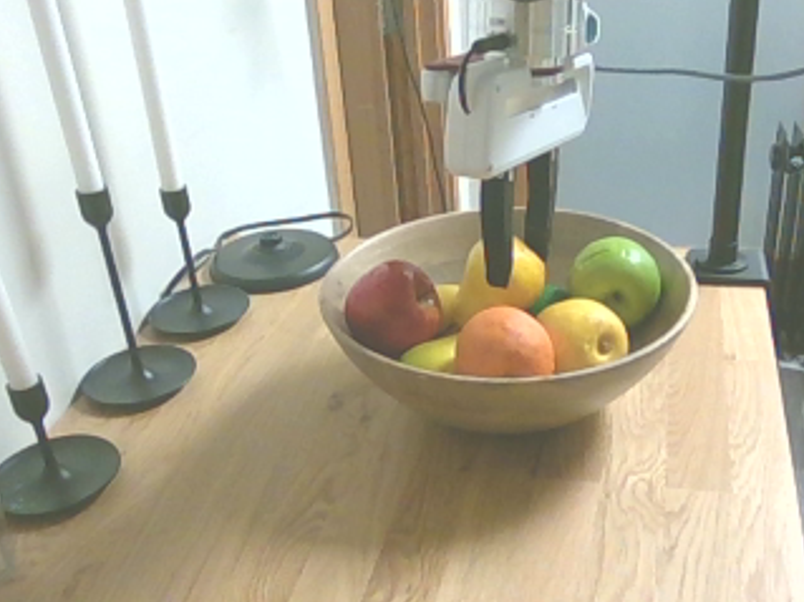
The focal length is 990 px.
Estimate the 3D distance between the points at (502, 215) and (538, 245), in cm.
8.7
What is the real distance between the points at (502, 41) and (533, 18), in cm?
2.7
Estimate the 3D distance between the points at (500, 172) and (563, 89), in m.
0.110
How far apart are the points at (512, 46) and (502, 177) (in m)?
0.096
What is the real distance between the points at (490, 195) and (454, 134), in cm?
7.6
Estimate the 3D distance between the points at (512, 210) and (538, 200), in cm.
6.5
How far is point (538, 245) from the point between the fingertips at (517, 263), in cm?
3.0
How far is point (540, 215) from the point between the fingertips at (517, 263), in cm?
4.6
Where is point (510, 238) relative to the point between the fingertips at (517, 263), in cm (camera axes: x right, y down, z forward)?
-1.0, -1.6, -5.0
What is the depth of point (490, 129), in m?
0.697
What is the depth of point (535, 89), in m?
0.757
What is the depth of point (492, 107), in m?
0.694
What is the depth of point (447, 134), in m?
0.707
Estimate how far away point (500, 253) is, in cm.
78.8
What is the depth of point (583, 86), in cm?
83.1
